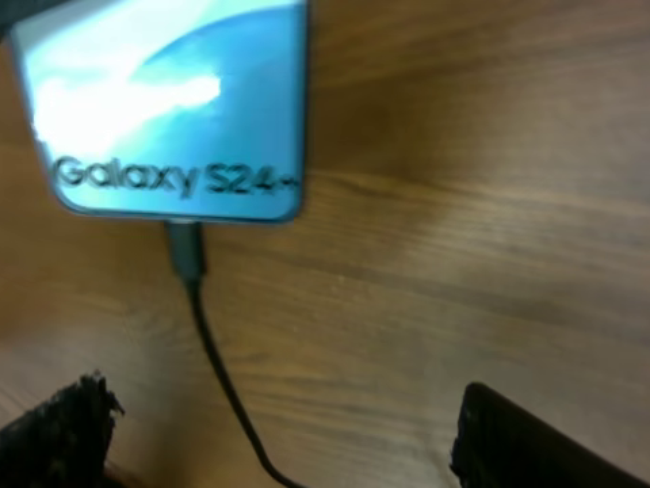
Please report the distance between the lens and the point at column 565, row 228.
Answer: The camera is 286mm from the point at column 565, row 228.
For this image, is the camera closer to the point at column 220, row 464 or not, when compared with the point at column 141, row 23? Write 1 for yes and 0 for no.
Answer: 0
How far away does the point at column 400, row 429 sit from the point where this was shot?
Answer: 333mm.
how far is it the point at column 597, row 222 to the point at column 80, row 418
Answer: approx 295mm
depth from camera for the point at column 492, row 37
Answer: Estimated at 305mm.
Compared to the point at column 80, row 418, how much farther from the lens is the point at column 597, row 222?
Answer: By about 203mm.
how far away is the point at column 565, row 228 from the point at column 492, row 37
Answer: Just about 137mm.
